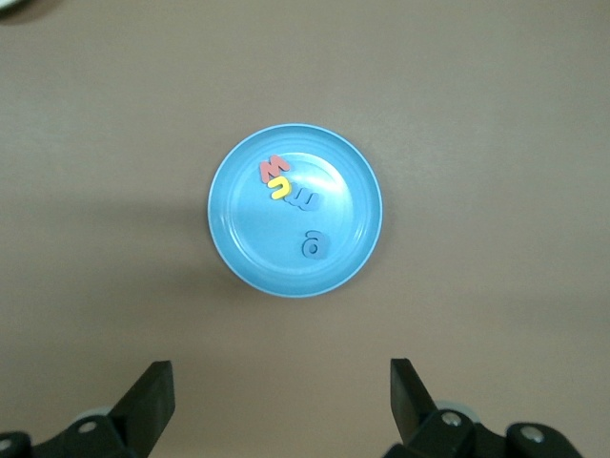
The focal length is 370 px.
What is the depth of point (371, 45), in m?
0.418
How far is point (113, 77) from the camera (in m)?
0.422
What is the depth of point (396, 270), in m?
0.452
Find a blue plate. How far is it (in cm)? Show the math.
Pixel: (297, 243)
Edges: (208, 210), (381, 210)
Size in pixels = 381 − 208 = 173 px
True size ≈ 19.9 cm
Distance from the camera = focal length × true size / size in pixels = 370 × 19.9 / 173 = 42.6 cm
